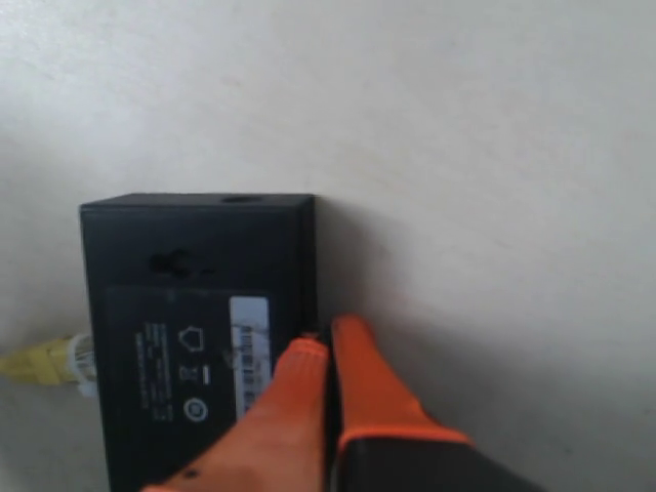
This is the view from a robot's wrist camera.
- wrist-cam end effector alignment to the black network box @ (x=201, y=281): Left: 29 millimeters, up: 24 millimeters.
